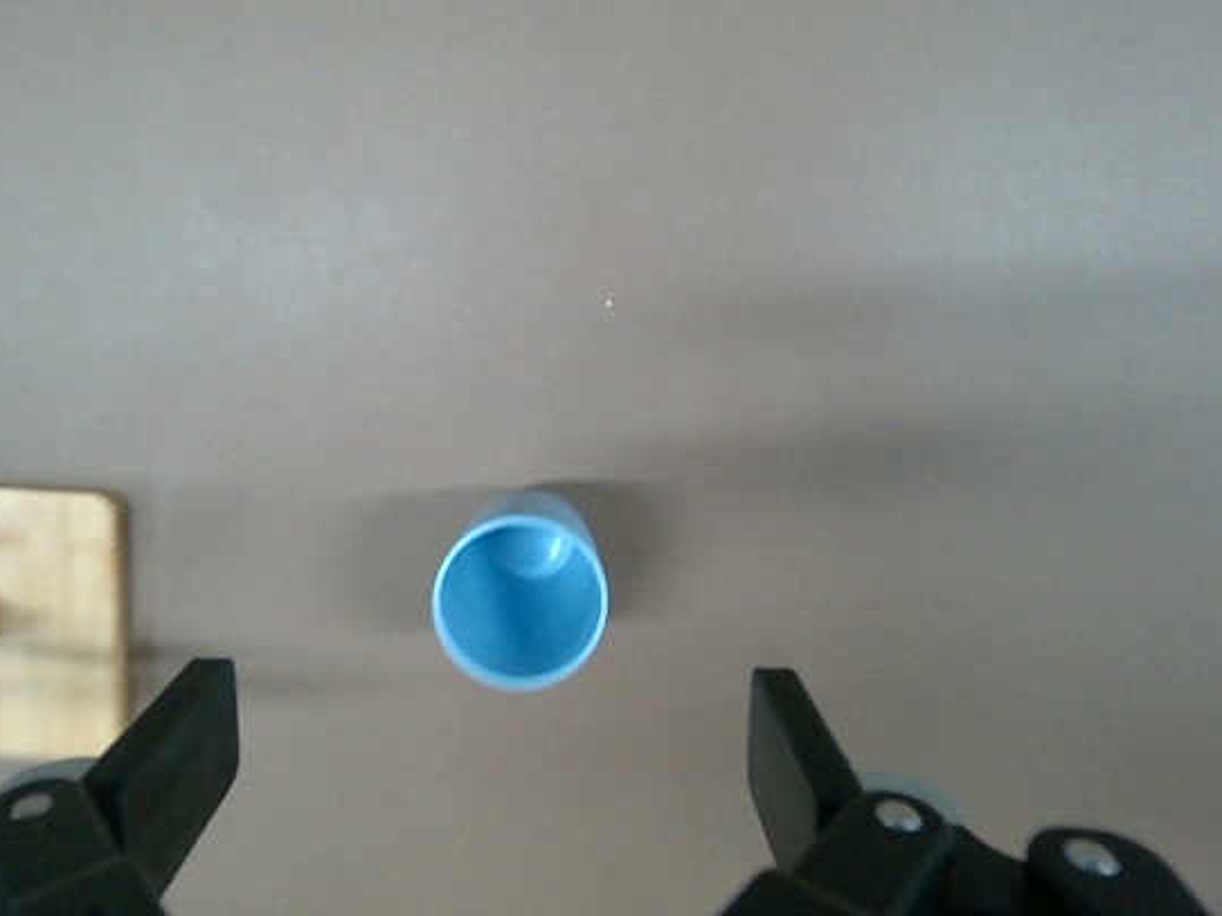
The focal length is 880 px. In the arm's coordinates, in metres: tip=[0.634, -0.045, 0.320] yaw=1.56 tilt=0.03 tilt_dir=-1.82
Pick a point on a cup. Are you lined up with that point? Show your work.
Cup: pixel (520, 590)
Spot straight below the gripper: (548, 451)
Error right in the picture ≈ -0.016 m
Error up in the picture ≈ -0.076 m
Picture right, in the arm's axes = (cos(yaw), sin(yaw)) = (cos(1.56), sin(1.56)) = (0.011, 1.000)
Picture up, in the arm's axes = (-sin(yaw), cos(yaw)) = (-1.000, 0.011)
Move = error right × picture right + error up × picture up = -0.016 × (0.011, 1.000) + (-0.076) × (-1.000, 0.011) = (0.076, -0.017) m
Goal = tip + move = (0.634, -0.045) + (0.076, -0.017) = (0.710, -0.062) m
Length of the move = √(0.076² + (-0.017)²) = 0.078 m
Lined up (within 0.02 m)? 0.078 ≥ 0.02, so no
